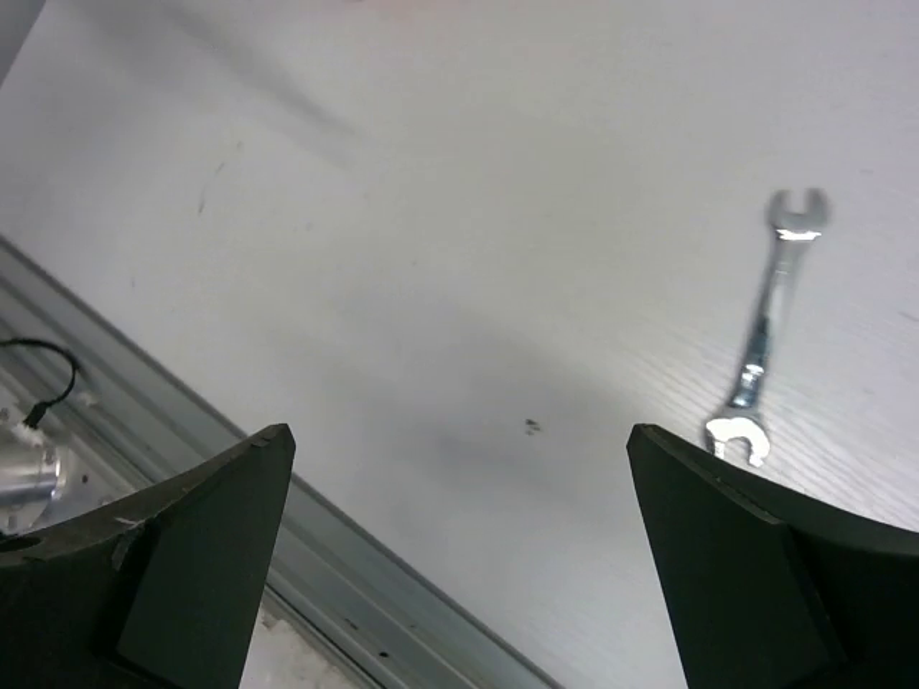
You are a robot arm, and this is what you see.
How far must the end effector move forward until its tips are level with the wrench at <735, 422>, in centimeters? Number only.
9.2
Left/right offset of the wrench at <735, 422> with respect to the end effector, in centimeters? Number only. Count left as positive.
-15.1
